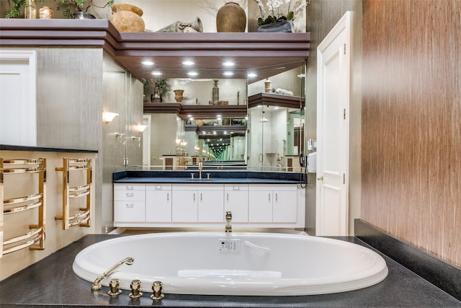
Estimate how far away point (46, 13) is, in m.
3.691
